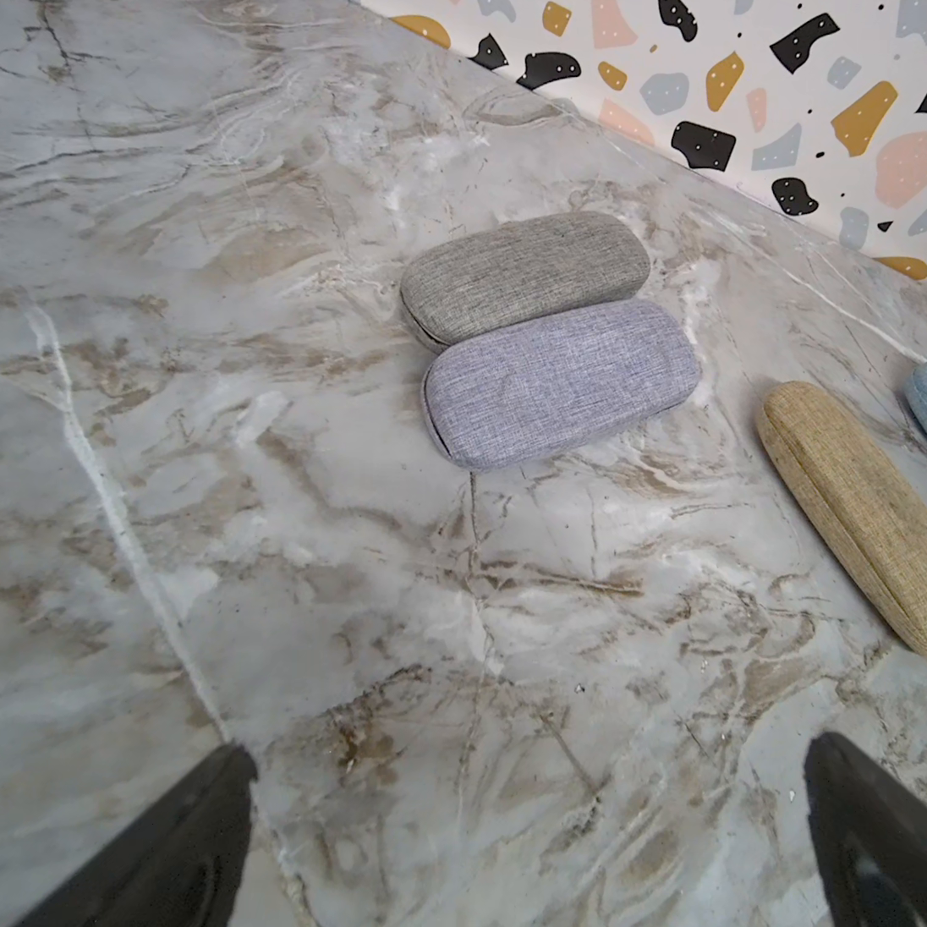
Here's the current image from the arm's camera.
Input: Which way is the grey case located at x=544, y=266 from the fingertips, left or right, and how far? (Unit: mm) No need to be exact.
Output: right: 10
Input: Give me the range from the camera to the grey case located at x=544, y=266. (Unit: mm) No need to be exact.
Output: 301
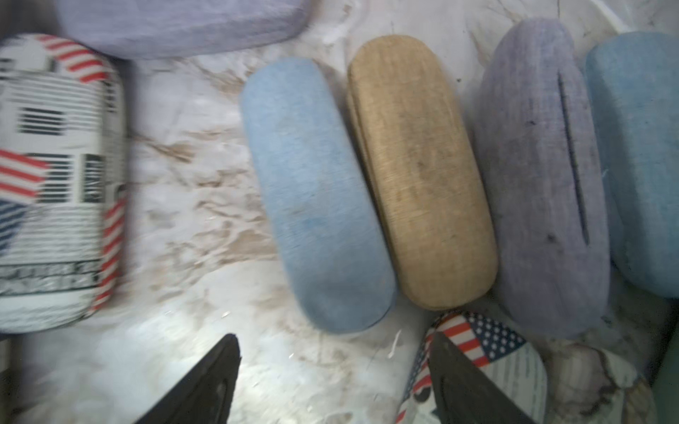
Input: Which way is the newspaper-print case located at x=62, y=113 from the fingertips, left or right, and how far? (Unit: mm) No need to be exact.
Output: left: 159
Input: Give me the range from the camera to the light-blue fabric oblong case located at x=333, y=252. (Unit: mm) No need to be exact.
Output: 130
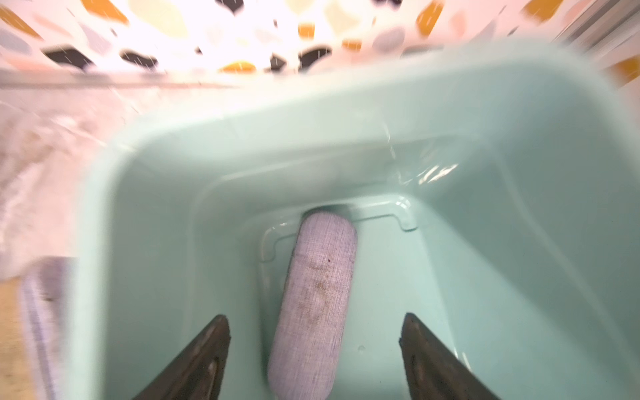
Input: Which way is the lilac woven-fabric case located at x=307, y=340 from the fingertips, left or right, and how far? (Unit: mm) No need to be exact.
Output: left: 8
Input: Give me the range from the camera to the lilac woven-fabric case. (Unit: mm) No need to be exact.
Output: 193
